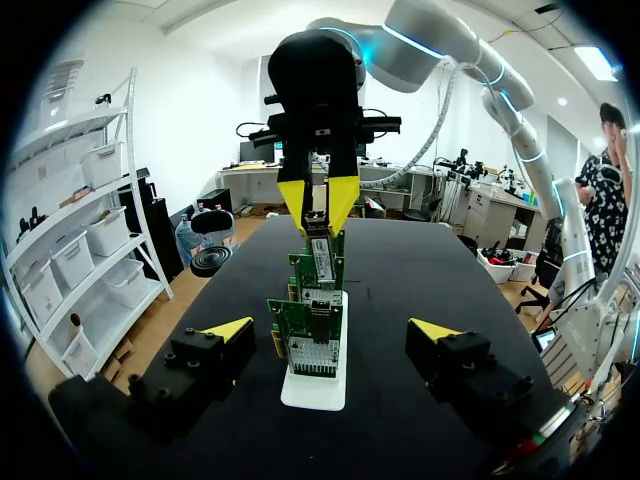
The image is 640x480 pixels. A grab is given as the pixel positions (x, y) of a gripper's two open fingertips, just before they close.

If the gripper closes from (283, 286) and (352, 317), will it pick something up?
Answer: No

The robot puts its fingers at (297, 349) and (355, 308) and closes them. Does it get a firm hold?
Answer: Yes

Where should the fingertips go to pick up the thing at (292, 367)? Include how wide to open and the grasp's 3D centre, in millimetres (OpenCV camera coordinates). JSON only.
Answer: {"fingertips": [[262, 311], [355, 333]], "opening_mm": 90, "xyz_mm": [-21, 70, 178]}

